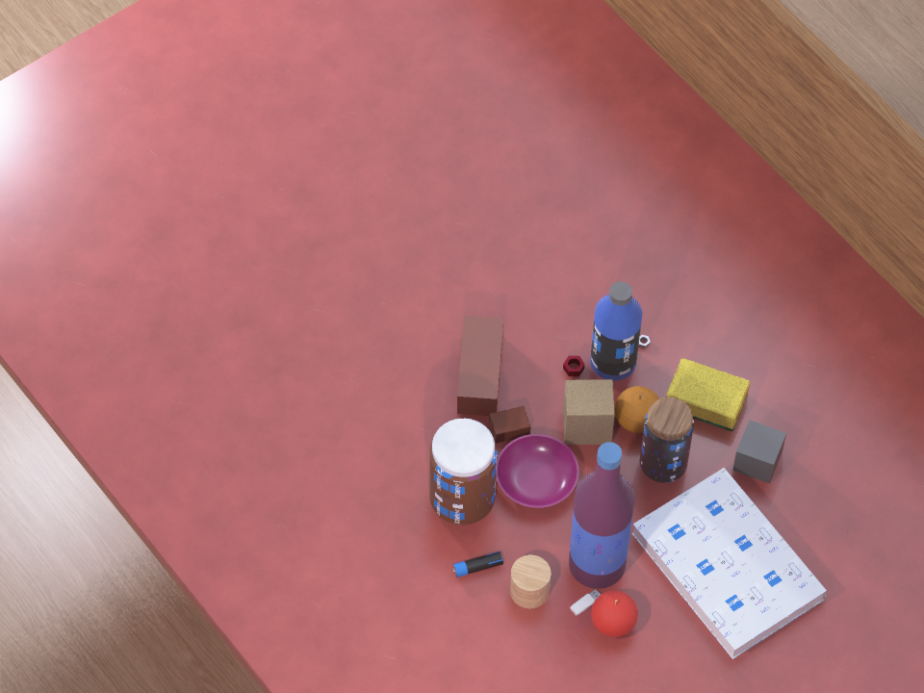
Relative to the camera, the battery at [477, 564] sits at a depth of 3.70 m.
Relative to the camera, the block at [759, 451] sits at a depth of 3.75 m.
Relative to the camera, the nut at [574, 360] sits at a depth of 3.87 m.
